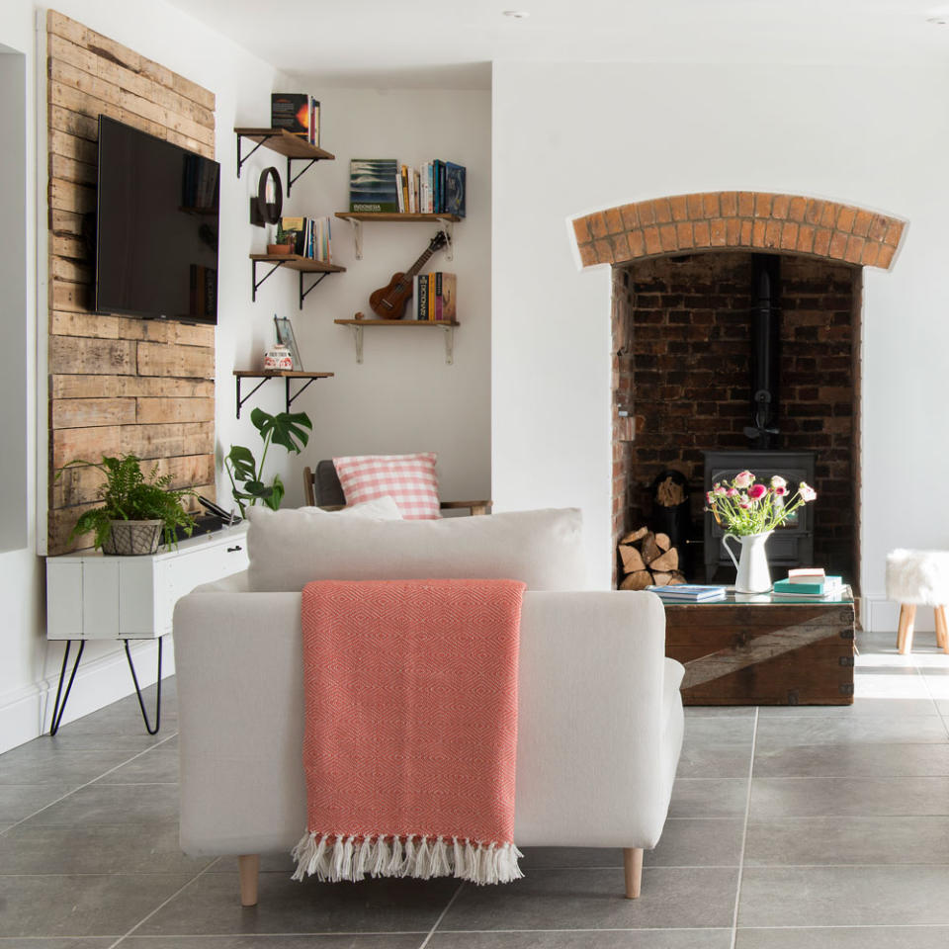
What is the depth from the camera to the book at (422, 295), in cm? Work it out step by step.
Edge pixels: (421, 274), (421, 320)
Actual size across the line of sight ≈ 23.6 cm
Size in the image = 320 − 274 = 46 px
Focal length ≈ 1250 px
Depth = focal length × actual size / size in the image = 1250 × 23.6 / 46 = 641.3 cm
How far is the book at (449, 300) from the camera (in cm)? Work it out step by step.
Edge pixels: (449, 273), (449, 322)
Actual size across the line of sight ≈ 25.3 cm
Size in the image = 322 − 273 = 49 px
Depth = focal length × actual size / size in the image = 1250 × 25.3 / 49 = 645.4 cm
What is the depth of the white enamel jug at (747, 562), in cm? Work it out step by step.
Edge pixels: (747, 535), (747, 594)
Actual size across the line of sight ≈ 21.9 cm
Size in the image = 594 − 535 = 59 px
Depth = focal length × actual size / size in the image = 1250 × 21.9 / 59 = 464.0 cm
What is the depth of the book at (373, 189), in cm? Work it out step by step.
Edge pixels: (373, 159), (373, 213)
Actual size across the line of sight ≈ 27.6 cm
Size in the image = 213 − 159 = 54 px
Depth = focal length × actual size / size in the image = 1250 × 27.6 / 54 = 638.9 cm
